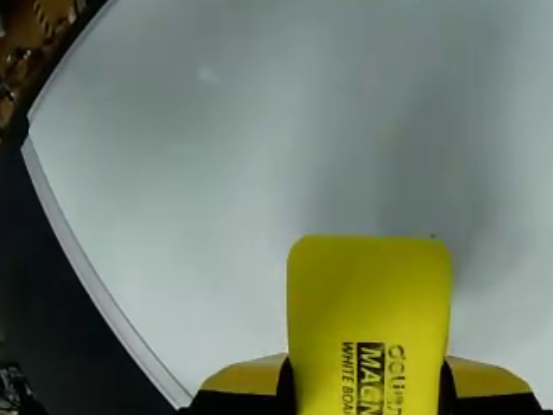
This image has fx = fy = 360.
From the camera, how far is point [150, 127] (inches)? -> approx. 8.3 inches
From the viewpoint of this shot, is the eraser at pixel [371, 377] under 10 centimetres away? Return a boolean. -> true
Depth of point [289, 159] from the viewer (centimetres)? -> approx. 17.9 centimetres
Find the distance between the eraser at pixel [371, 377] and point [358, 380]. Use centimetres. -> approx. 0.4 centimetres
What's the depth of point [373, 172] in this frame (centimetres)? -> approx. 16.5 centimetres
